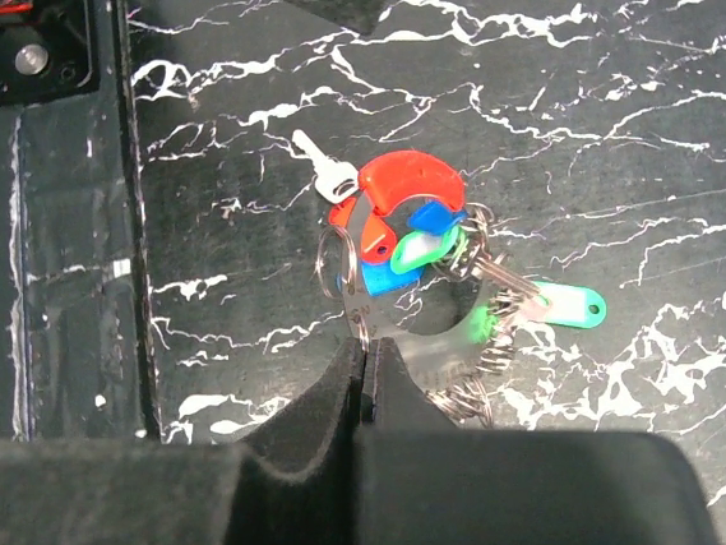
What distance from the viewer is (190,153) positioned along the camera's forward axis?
333mm

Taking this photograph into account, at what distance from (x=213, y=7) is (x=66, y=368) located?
0.23 m

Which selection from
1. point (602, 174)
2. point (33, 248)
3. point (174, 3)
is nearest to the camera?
point (602, 174)

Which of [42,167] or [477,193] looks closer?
[477,193]

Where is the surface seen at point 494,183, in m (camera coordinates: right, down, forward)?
(0.075, -0.050, 0.310)

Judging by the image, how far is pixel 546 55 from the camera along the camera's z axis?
325mm

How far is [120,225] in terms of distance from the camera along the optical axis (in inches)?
12.94

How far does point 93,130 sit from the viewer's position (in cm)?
34.5

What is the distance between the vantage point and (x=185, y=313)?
1.021 ft

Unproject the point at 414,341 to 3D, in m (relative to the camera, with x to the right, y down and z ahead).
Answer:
(0.027, 0.036, 0.291)

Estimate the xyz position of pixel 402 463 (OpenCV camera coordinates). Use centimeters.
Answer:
(0.2, 1.1, 3.2)

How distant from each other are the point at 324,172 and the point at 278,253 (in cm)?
5.3

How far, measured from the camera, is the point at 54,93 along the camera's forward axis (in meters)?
0.35

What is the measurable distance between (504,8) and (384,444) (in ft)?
1.17

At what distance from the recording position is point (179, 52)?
0.35 meters

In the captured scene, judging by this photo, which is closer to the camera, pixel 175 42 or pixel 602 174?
pixel 602 174

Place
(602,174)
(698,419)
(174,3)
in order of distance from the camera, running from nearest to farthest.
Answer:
(698,419), (602,174), (174,3)

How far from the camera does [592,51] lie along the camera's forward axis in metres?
0.32

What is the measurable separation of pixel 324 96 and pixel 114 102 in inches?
5.11

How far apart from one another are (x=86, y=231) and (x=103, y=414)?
0.10 m

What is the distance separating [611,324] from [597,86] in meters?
0.14

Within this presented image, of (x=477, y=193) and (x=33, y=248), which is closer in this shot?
(x=477, y=193)

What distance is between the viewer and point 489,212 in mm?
306
